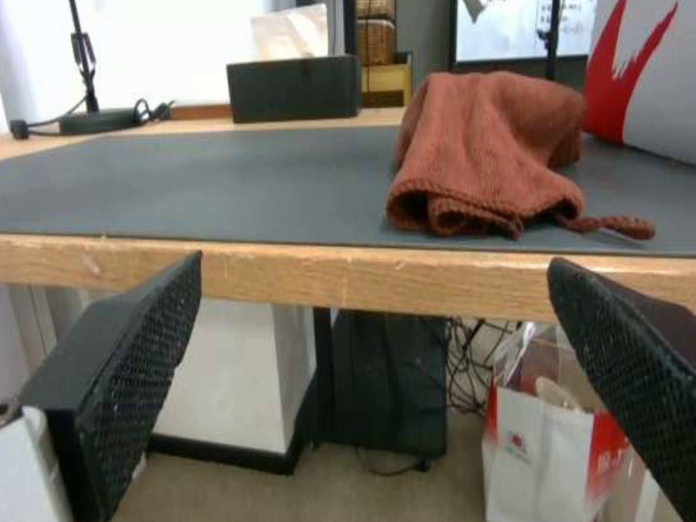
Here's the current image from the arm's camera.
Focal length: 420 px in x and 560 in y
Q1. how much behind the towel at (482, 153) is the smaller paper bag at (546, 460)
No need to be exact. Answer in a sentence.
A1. The smaller paper bag at (546, 460) sits 69 centimeters further back.

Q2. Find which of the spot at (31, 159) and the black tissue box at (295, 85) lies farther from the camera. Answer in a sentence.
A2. The black tissue box at (295, 85) is deeper.

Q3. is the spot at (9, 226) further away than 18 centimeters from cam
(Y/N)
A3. Y

